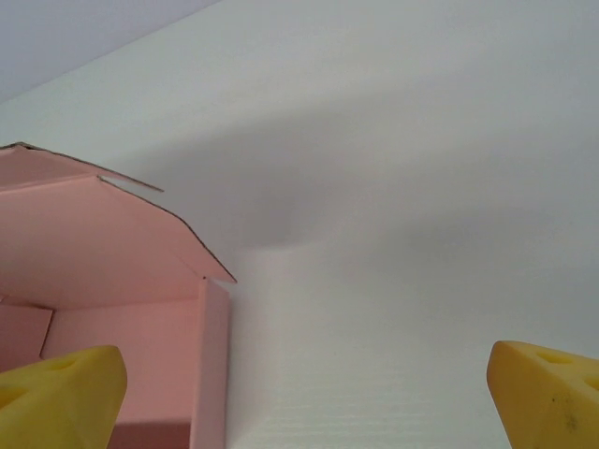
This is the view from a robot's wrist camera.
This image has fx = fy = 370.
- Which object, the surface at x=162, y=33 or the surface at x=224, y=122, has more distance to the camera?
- the surface at x=162, y=33
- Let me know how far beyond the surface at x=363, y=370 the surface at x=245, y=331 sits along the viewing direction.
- about 3.8 centimeters
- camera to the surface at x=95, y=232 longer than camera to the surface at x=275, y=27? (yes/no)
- no
